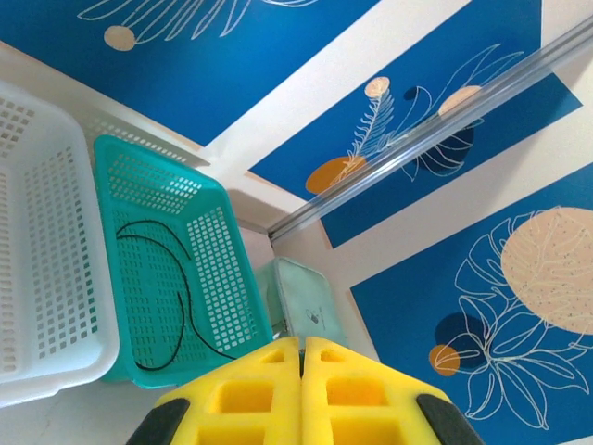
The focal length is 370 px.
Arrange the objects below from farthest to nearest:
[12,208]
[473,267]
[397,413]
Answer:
[473,267], [12,208], [397,413]

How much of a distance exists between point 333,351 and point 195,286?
0.594 meters

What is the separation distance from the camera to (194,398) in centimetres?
6.6

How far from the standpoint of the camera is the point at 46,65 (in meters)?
0.456

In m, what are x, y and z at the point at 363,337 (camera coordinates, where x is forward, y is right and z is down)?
(0.857, 0.157, 0.273)

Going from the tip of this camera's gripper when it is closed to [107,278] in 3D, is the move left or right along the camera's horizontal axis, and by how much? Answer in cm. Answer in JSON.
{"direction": "left", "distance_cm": 20.7}

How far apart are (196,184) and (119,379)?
1.139 feet

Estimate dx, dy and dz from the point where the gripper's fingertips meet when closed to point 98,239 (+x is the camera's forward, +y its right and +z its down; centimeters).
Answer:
(31.6, -22.6, -1.5)

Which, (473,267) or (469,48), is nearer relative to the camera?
(469,48)

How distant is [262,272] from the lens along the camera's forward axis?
75.7 centimetres

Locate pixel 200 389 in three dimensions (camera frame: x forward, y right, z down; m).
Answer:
(0.069, -0.018, 0.032)

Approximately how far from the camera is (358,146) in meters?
0.842

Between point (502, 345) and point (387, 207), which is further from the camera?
point (387, 207)

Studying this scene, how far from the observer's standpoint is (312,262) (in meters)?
0.975

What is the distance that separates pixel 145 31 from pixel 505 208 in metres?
0.732

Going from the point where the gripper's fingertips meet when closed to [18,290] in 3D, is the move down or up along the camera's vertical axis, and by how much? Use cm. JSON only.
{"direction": "down", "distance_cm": 4.2}

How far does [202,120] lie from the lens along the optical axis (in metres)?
0.618

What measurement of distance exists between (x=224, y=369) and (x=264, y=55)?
1.817ft

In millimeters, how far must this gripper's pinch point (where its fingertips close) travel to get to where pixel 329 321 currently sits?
746

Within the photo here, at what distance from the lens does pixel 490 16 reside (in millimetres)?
633

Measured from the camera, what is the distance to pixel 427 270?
817 mm

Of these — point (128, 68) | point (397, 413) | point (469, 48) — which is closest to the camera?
point (397, 413)

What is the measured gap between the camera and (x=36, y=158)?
0.466 metres

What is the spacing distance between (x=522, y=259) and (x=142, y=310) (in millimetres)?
710

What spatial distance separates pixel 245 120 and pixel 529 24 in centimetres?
56.8

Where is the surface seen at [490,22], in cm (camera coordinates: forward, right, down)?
(64.8, 34.8, -35.8)

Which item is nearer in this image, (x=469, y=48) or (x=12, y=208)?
(x=12, y=208)
